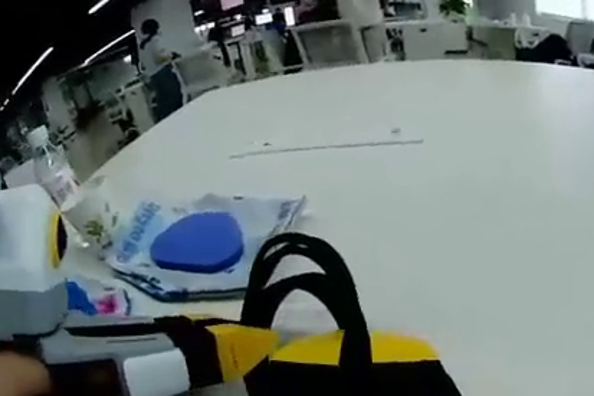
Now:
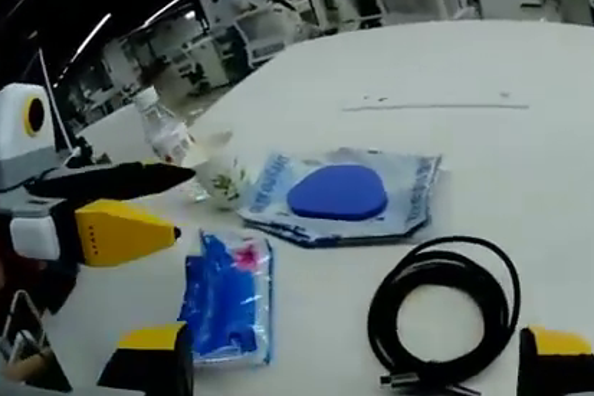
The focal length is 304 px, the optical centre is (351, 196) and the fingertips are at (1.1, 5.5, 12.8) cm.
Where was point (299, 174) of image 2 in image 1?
[166, 223]
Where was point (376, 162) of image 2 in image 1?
[239, 208]
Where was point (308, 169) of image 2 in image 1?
[175, 217]
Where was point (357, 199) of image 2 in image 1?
[212, 249]
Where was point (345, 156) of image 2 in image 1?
[211, 203]
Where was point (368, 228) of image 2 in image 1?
[217, 281]
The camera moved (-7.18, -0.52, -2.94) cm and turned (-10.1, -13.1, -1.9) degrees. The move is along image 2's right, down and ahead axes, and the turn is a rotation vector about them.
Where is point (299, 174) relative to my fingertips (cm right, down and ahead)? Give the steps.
Same point in image 1: (166, 223)
Lens distortion: too large to triangulate
Depth by eye ≈ 36.2 cm
Right of the camera = (x - centre x) × depth / focal length = (299 - 351) × 36.2 / 304 = -6.2 cm
Down from the camera = (y - centre y) × depth / focal length = (174 - 196) × 36.2 / 304 = -2.6 cm
From the fingertips = (right, down, depth) - fingertips = (-6.2, -2.6, 36.2) - (1.1, 5.5, 12.8) = (-7.3, -8.1, 23.4) cm
Between the fingers? no
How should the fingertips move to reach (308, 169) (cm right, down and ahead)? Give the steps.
Same point in image 1: (175, 217)
Lens distortion: too large to triangulate
Depth by eye ≈ 36.5 cm
Right of the camera = (x - centre x) × depth / focal length = (308 - 351) × 36.5 / 304 = -5.2 cm
Down from the camera = (y - centre y) × depth / focal length = (169 - 196) × 36.5 / 304 = -3.2 cm
From the fingertips = (right, down, depth) - fingertips = (-5.2, -3.2, 36.5) - (1.1, 5.5, 12.8) = (-6.3, -8.7, 23.7) cm
Between the fingers? no
